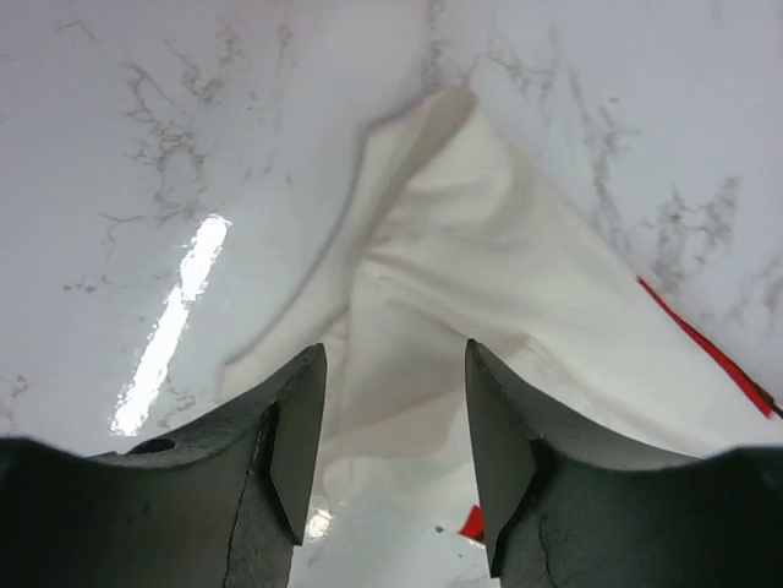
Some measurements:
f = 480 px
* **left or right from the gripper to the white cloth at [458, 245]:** Right.
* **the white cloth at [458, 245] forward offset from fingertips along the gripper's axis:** 4.8 inches.
